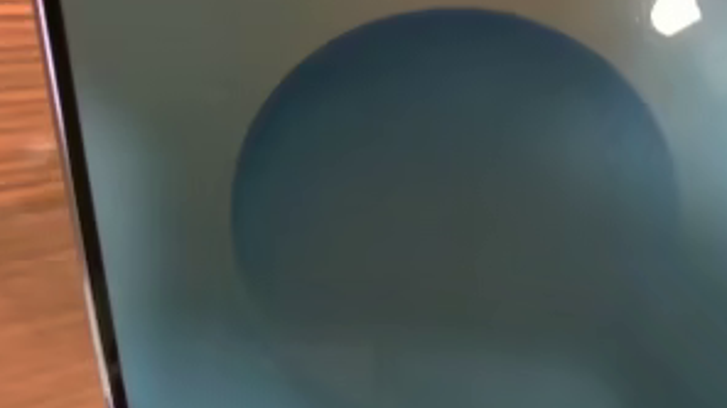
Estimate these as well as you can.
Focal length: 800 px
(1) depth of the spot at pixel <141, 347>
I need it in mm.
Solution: From where the picture was taken, the spot at pixel <141, 347> is about 82 mm away.
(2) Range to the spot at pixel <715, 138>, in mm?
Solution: Relative to the camera, the spot at pixel <715, 138> sits at a depth of 70 mm.
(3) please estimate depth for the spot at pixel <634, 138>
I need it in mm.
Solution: The image puts the spot at pixel <634, 138> at a depth of 71 mm.
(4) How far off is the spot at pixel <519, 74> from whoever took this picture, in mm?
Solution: Along the camera's viewing axis, the spot at pixel <519, 74> is 71 mm out.
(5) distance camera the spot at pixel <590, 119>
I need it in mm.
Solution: The depth of the spot at pixel <590, 119> is 71 mm.
